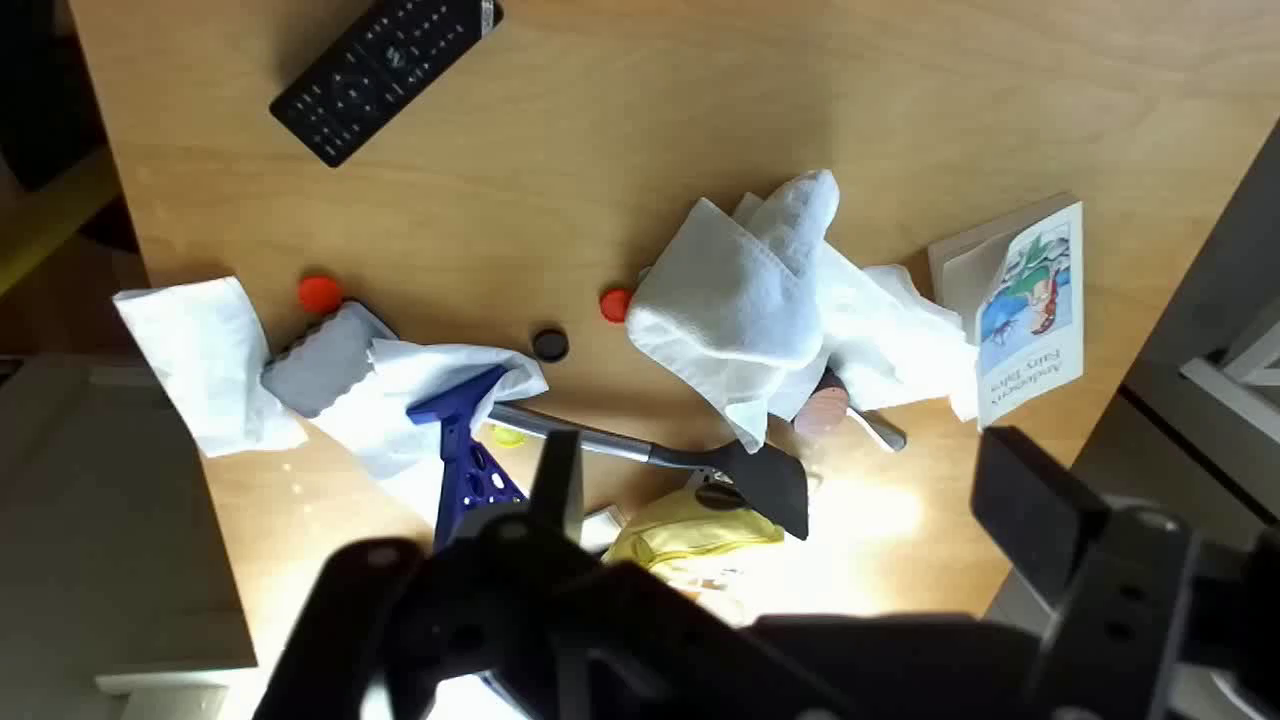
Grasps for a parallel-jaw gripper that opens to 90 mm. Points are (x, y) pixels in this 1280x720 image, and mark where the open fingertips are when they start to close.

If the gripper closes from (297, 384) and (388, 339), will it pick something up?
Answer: No

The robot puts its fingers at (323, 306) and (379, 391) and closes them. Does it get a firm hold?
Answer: Yes

